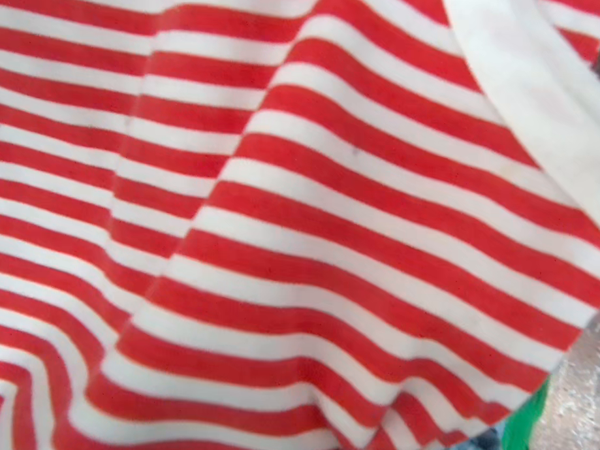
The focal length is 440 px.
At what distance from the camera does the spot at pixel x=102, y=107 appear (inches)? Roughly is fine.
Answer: The spot at pixel x=102, y=107 sits 5 in from the camera.
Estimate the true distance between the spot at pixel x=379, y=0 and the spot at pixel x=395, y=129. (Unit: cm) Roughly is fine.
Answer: The real-world distance between the spot at pixel x=379, y=0 and the spot at pixel x=395, y=129 is approximately 3 cm.
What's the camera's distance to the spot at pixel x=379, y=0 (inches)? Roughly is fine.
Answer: The spot at pixel x=379, y=0 appears at a camera distance of 4 in.
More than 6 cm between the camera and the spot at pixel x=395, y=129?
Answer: yes
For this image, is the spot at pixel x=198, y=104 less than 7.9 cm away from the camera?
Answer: no
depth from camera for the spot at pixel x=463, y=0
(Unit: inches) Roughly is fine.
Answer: The range from the camera to the spot at pixel x=463, y=0 is 4 in.
